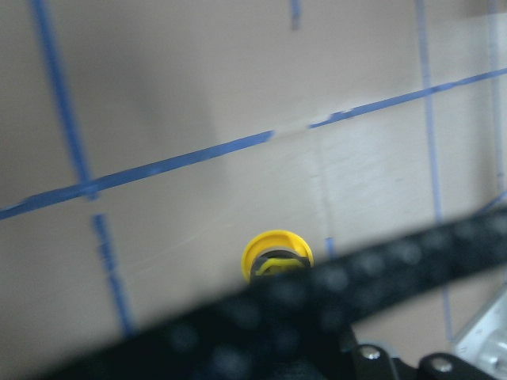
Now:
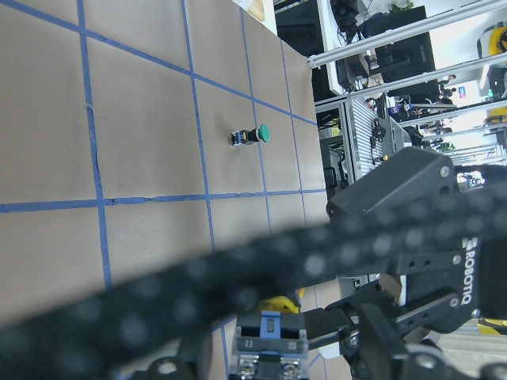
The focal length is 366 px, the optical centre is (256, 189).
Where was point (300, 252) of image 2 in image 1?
moved
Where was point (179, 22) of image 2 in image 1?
out of view
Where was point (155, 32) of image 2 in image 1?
out of view
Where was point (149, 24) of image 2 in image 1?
out of view
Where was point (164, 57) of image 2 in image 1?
out of view
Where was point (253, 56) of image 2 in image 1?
out of view
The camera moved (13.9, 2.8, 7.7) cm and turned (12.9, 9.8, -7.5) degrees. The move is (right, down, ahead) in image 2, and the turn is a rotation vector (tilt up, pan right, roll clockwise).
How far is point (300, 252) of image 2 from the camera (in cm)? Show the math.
In image 1: it moved, so can't triangulate
Depth ≈ 15.4 cm
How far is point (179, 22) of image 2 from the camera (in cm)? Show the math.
In image 1: out of view, so can't triangulate
Depth ≈ 69.7 cm
